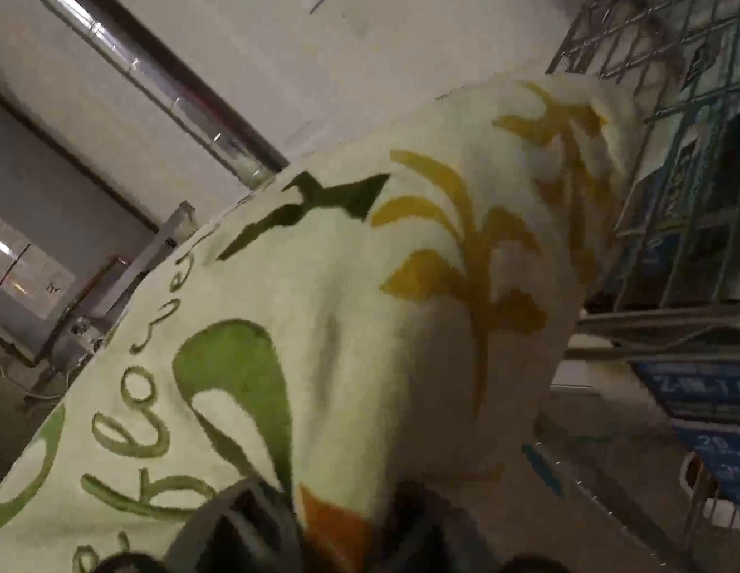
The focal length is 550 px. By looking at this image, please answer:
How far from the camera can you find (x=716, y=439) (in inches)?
12.78

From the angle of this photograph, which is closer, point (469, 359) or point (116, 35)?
point (469, 359)

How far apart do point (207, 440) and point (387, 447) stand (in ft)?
0.128

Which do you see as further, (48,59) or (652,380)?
(48,59)

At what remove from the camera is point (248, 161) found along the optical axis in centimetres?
27.2

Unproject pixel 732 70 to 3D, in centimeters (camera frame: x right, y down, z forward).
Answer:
(20.4, -12.2, 29.0)

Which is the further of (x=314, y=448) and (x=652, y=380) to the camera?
(x=652, y=380)

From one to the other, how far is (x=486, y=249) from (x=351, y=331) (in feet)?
0.119

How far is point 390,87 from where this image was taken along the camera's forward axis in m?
0.894

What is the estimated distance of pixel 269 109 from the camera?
1109mm

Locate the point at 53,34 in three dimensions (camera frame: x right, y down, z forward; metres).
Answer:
(-0.835, -0.686, 1.331)

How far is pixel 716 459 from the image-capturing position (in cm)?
34.4

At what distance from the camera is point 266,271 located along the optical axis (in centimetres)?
11.4

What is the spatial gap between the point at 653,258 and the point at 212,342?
242mm

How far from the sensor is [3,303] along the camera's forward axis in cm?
164.5

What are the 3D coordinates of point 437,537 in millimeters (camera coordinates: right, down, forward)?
(11, 40, 85)

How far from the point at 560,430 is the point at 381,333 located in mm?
319

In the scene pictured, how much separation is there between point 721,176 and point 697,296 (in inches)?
2.73

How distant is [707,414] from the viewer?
0.309 meters

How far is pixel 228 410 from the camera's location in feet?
0.343

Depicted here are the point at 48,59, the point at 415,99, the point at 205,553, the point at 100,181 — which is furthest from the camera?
the point at 100,181

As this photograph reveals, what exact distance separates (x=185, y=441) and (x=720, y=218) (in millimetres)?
249

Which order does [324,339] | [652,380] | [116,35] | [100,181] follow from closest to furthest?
[324,339]
[116,35]
[652,380]
[100,181]
